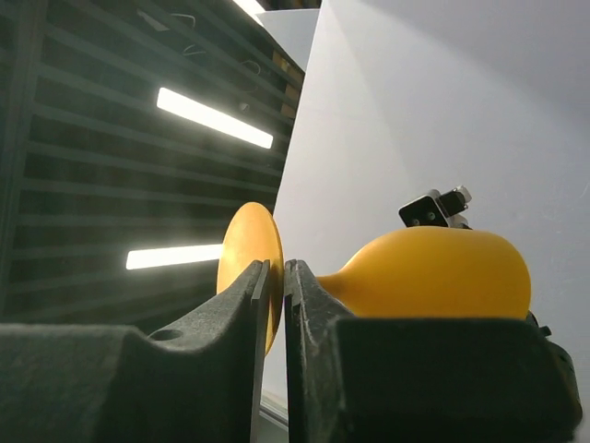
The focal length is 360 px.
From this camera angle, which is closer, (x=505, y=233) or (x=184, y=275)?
(x=505, y=233)

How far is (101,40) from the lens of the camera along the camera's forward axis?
155.6 centimetres

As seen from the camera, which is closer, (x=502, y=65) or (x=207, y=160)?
(x=502, y=65)

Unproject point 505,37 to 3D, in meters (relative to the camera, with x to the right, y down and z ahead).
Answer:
(0.399, -0.356, 0.682)

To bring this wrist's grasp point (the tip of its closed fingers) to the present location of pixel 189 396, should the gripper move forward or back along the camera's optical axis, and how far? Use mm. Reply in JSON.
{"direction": "back", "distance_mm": 96}

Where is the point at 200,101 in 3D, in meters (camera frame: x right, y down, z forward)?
(-0.566, -0.736, 2.151)

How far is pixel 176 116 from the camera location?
6.640 feet

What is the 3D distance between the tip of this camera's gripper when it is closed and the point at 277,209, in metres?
0.787

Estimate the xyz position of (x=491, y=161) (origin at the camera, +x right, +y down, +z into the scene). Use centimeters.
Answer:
(38.2, -12.2, 70.0)

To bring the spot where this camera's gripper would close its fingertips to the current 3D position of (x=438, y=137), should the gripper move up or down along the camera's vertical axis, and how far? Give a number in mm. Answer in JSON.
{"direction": "up", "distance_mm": 198}

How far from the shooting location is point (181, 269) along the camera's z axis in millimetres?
2435

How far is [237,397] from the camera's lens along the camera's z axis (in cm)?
8.5

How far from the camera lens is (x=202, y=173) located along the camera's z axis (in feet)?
7.684

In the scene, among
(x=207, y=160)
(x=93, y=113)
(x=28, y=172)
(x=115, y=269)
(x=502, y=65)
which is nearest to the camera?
(x=502, y=65)

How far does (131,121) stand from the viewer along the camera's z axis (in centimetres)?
178.5

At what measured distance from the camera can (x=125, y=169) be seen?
6.018 ft

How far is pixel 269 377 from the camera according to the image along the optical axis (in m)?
0.945

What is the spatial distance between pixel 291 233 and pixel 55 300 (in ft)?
4.642

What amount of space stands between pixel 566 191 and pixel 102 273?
6.479ft

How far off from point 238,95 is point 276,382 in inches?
78.92

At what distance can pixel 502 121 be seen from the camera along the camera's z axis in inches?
27.12

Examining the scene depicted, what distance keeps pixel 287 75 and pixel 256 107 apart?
1.482ft

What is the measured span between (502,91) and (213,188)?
203.3 cm

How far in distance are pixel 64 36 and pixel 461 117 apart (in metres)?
1.530

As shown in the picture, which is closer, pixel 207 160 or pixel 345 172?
pixel 345 172

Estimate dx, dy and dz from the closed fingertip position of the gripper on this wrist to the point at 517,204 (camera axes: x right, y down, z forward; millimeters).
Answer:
(430, -56, 534)

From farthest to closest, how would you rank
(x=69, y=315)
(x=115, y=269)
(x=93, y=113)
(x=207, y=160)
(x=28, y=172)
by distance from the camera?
1. (x=207, y=160)
2. (x=115, y=269)
3. (x=69, y=315)
4. (x=93, y=113)
5. (x=28, y=172)
